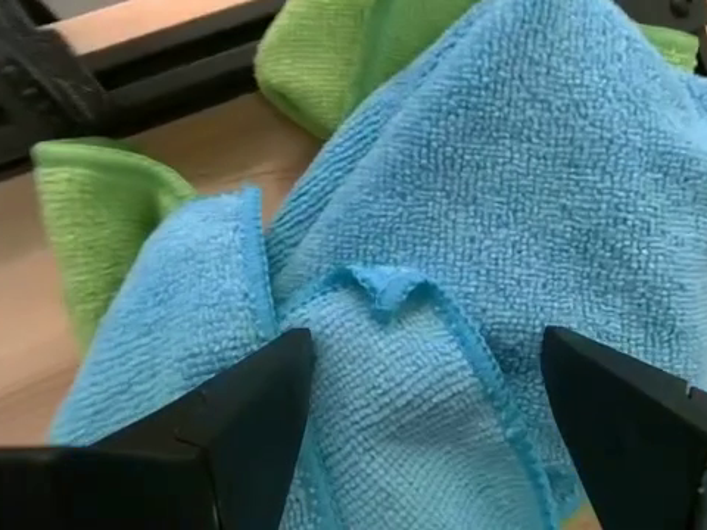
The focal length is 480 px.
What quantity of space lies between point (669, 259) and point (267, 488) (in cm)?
10.0

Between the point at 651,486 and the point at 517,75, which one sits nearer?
the point at 651,486

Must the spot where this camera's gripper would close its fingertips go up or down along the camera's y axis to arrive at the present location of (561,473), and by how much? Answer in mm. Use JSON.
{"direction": "down", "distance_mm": 31}

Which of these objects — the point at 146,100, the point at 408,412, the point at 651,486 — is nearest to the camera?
the point at 651,486

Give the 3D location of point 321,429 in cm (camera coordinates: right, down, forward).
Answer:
(-0.7, 3.5, 10.3)

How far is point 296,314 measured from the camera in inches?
4.19

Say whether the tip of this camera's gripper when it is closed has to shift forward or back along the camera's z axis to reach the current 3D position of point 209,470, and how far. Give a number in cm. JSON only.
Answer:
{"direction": "back", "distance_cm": 4.9}

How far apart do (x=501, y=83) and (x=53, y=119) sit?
0.407 feet

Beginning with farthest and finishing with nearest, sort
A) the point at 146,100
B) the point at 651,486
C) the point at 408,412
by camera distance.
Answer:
1. the point at 146,100
2. the point at 408,412
3. the point at 651,486

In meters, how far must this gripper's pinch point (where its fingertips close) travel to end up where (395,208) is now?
0.033

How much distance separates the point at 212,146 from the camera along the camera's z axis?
16.3cm

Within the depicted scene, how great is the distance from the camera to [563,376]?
92 mm

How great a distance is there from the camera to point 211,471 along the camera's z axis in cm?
6.0

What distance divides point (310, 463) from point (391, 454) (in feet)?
0.057

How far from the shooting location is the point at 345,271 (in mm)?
107

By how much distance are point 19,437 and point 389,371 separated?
0.130m

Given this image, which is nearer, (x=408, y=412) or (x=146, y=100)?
(x=408, y=412)

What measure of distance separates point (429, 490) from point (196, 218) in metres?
0.081

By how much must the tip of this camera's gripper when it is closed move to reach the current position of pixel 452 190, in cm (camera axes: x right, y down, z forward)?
(0.4, -3.6, 0.0)

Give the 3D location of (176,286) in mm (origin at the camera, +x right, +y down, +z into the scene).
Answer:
(-38, 5, 106)

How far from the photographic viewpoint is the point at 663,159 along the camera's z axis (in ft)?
0.353

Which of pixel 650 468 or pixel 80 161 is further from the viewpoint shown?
pixel 80 161

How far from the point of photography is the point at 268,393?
0.255 feet

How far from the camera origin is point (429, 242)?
0.355ft

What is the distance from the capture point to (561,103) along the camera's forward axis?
10.6 cm

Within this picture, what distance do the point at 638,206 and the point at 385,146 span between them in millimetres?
61

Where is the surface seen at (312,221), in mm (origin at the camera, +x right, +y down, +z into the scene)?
(-9, -10, 115)
